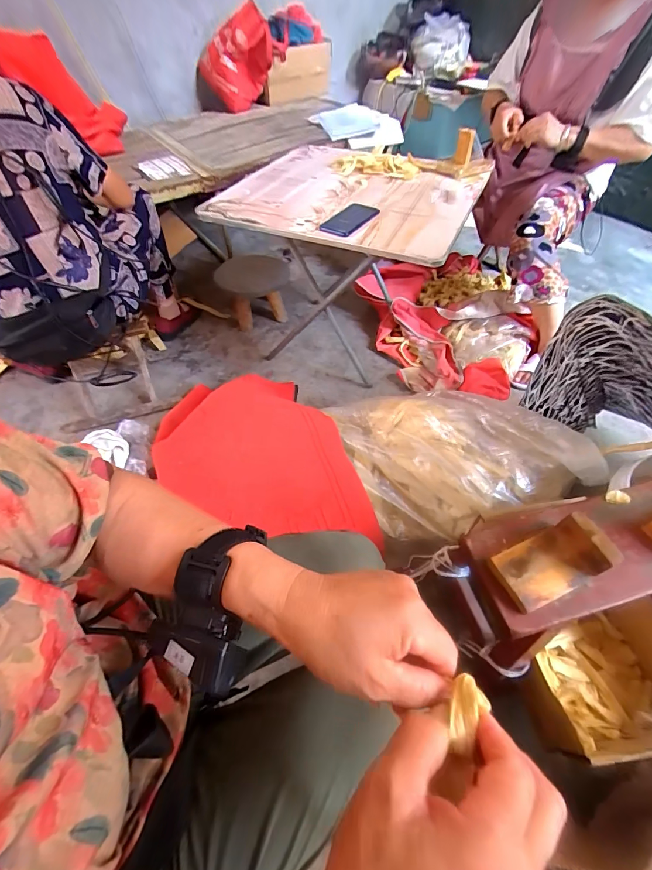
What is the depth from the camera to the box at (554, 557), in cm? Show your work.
Opposite edges: (504, 589), (606, 534)
True span parallel to the image plane ≈ 12.4 cm
Span in pixels = √((606 − 504)² + (589 − 534)²) = 116 px
Focal length ≈ 360 px
Distance = focal length × true span / span in pixels = 360 × 12.4 / 116 = 38.5 cm
